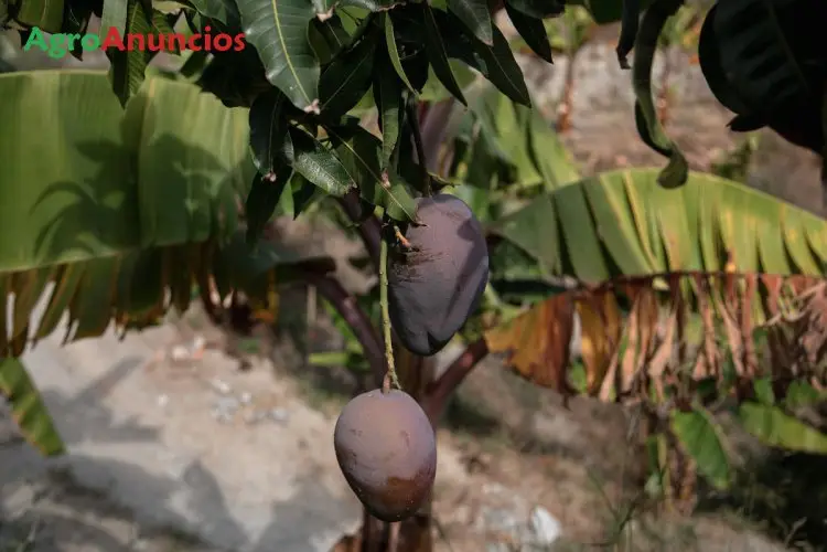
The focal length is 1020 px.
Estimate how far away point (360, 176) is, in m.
0.864
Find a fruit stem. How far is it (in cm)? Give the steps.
Location: (386, 318)
Opposite edges: (383, 236), (389, 390)
Size in pixels = √((389 − 383)² + (390 − 236)²) = 154 px
Actual size ≈ 12.6 cm
Depth = focal length × actual size / size in pixels = 1020 × 12.6 / 154 = 83.5 cm
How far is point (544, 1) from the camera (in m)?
0.758
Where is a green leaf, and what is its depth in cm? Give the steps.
Location: (387, 105)
Opposite edges: (384, 51), (387, 168)
Size in pixels = √((387 − 384)² + (168 − 51)²) = 117 px
Actual size ≈ 9.4 cm
Depth = focal length × actual size / size in pixels = 1020 × 9.4 / 117 = 81.9 cm
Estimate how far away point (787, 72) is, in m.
0.714
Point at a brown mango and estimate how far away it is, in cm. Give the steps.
Location: (386, 453)
Opposite edges: (372, 391), (401, 519)
Size in pixels = √((401 − 372)² + (519 − 391)²) = 131 px
Actual size ≈ 10.6 cm
Depth = focal length × actual size / size in pixels = 1020 × 10.6 / 131 = 82.5 cm
